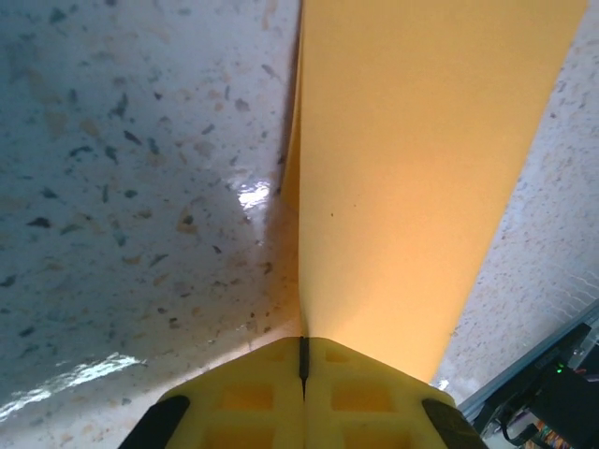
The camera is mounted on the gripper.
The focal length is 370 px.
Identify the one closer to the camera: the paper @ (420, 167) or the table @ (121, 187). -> the table
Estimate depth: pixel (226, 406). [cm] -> approx. 6.6 centimeters
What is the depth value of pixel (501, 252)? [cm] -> approx. 16.9 centimeters
